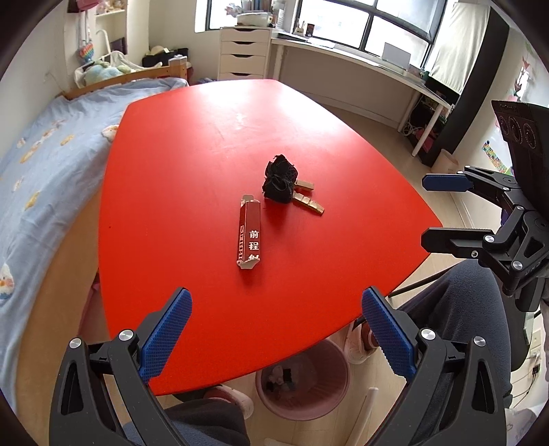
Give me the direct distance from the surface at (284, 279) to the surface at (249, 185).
14 cm
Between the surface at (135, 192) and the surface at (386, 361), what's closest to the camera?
the surface at (135, 192)
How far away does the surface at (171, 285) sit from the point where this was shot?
19 cm
